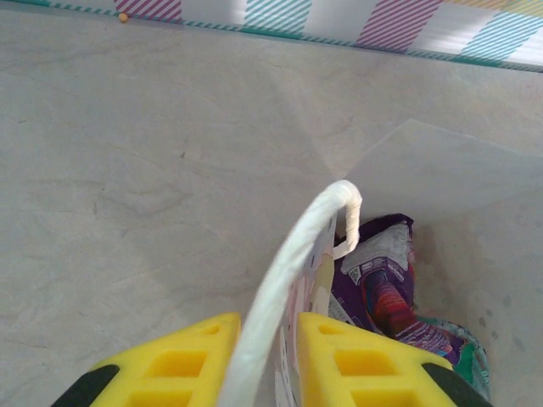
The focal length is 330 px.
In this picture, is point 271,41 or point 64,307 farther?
point 271,41

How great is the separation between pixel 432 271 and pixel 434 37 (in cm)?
35.7

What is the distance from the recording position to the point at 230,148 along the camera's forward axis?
412 mm

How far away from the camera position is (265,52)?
18.40 inches

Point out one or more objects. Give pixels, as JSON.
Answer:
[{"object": "white cord handle", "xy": [297, 254]}, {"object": "purple snack", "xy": [383, 273]}]

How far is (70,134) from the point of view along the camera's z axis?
0.38m

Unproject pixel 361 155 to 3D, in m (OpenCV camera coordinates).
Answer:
(0.127, -0.065, 0.444)

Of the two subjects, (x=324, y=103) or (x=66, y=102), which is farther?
(x=324, y=103)

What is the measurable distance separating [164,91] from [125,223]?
0.577 feet

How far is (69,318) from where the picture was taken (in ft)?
1.07

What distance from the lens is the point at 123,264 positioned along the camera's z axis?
0.35 metres

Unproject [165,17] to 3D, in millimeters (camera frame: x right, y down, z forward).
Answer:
(-142, -263, 464)

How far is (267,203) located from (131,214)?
0.15 metres

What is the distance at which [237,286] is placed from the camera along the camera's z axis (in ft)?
1.20

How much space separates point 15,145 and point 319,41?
1.409ft

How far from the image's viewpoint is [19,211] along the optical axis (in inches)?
13.65

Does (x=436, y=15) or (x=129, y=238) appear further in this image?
(x=436, y=15)

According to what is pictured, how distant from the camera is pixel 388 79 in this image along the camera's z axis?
1.617 feet
